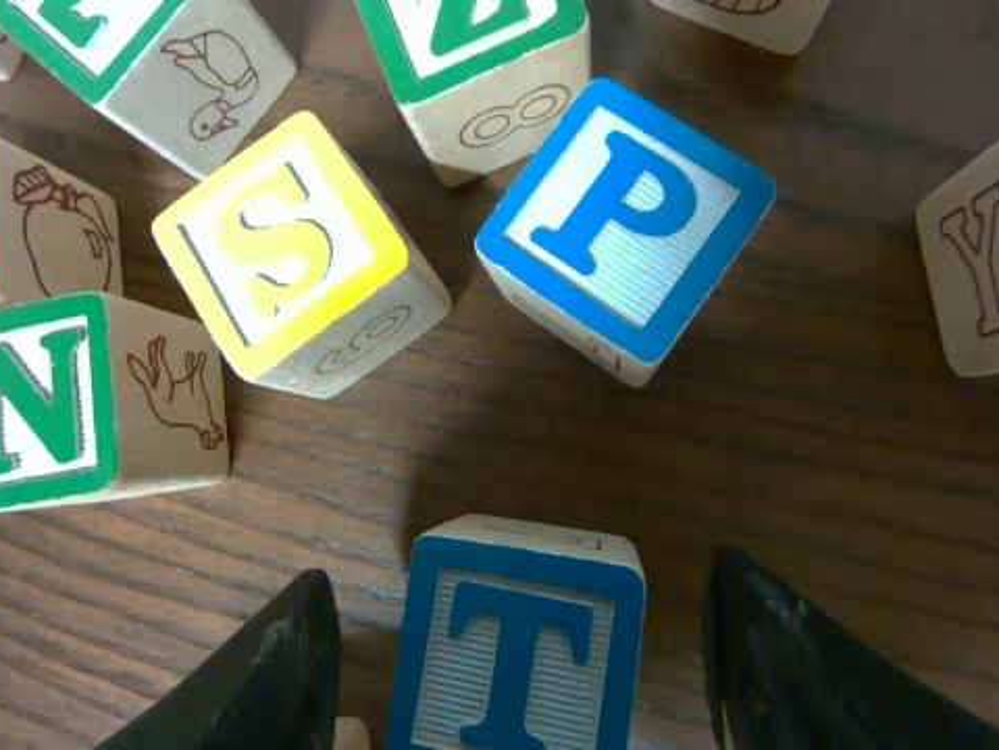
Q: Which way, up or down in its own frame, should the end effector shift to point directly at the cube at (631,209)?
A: Up.
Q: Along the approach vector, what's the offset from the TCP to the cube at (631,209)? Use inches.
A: 0.7 inches.
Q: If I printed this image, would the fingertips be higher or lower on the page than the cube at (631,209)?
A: Lower.
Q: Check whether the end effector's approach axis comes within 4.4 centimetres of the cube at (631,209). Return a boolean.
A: False
